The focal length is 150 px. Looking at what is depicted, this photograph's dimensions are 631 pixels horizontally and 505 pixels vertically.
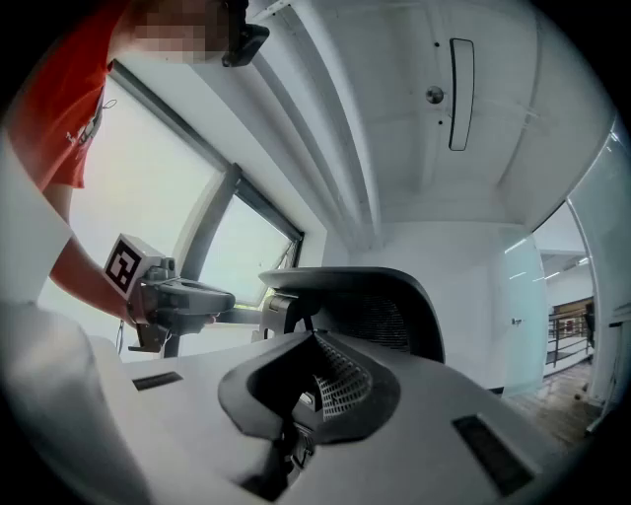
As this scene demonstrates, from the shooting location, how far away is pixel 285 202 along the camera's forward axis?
1.190 metres

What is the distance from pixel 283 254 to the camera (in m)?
1.537

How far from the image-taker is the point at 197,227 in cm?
67.6

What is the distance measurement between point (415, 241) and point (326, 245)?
1.643 meters

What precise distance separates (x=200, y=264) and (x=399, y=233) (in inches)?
104.69

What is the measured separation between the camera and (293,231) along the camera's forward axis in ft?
4.953

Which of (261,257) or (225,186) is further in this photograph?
(261,257)

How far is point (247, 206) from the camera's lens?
1077mm

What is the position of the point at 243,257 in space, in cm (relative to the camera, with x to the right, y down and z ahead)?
(-57.6, 4.6, 110.8)

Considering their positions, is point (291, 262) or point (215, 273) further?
point (291, 262)

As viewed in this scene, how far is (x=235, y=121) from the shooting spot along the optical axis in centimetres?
55.2

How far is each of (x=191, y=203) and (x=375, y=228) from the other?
6.243 feet

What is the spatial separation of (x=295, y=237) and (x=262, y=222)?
415 mm

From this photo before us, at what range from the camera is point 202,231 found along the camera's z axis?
0.703 metres

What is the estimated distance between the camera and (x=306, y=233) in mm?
1648

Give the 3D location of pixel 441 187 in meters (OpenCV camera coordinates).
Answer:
(2.355, -1.210, 2.190)

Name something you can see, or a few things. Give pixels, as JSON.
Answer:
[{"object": "mesh backrest", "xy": [369, 305]}]

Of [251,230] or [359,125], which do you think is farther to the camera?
[251,230]
